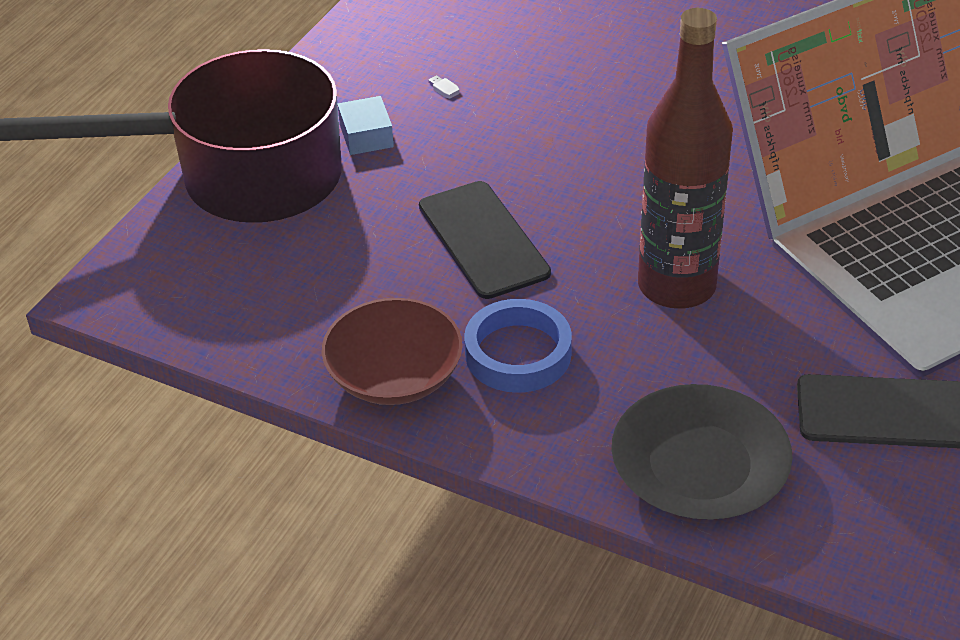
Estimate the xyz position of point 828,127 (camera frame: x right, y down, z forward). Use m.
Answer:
(0.344, -0.190, 1.613)

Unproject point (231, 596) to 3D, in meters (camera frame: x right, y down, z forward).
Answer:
(-0.344, 0.383, 2.265)

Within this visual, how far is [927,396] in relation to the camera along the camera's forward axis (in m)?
1.453

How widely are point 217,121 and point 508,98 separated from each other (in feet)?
1.043

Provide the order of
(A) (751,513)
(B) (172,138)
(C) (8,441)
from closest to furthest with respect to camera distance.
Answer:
(A) (751,513), (C) (8,441), (B) (172,138)

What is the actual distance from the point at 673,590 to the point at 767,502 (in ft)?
2.957

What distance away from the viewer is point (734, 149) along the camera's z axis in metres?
1.726

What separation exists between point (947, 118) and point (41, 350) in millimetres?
1537

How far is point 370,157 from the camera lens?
1731 millimetres

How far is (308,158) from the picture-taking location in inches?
64.14

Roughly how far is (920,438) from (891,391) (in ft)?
0.191

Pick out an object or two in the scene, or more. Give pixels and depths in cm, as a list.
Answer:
- phone [484,239]: 161.9 cm

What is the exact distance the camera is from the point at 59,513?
2.379m

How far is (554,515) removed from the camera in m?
1.386

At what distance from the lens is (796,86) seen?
1.589 metres

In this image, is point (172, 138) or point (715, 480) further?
point (172, 138)

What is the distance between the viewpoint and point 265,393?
1486mm

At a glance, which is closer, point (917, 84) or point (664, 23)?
point (917, 84)
